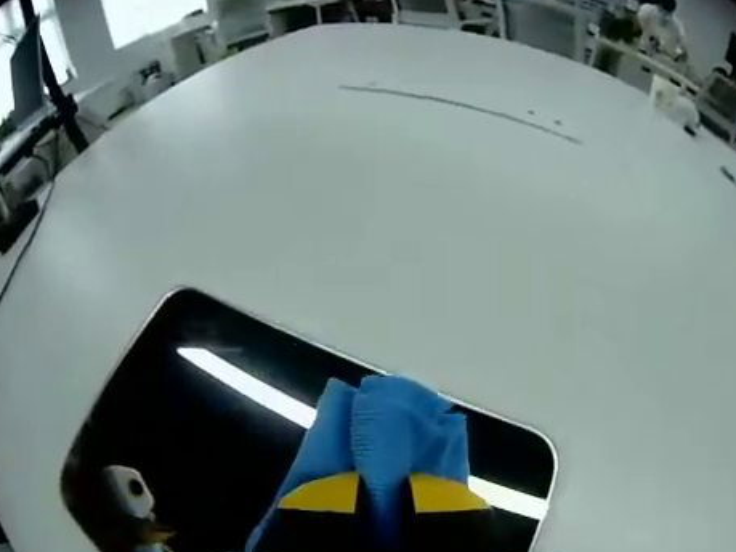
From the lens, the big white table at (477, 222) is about 21.4 centimeters away.
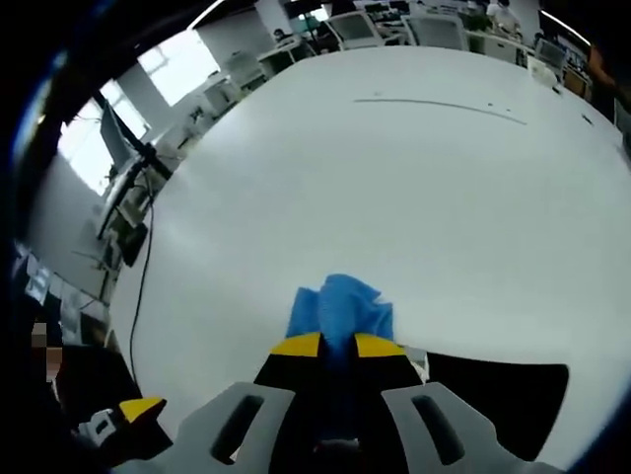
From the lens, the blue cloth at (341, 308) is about 10.9 centimeters away.
